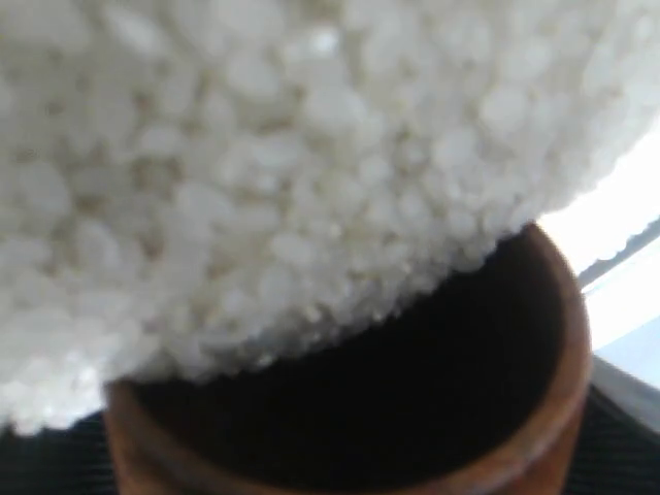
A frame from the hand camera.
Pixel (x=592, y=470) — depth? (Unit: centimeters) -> It's about 8.1cm away.
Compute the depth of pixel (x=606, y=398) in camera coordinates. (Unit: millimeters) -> It's roughly 77mm from the lens.
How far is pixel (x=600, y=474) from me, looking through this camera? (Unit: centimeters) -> That's 8.0cm.
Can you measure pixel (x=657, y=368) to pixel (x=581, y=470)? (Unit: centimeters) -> Around 55.5cm.
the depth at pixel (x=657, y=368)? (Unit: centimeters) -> Approximately 53.7cm.
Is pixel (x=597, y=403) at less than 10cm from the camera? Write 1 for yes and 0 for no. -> 1
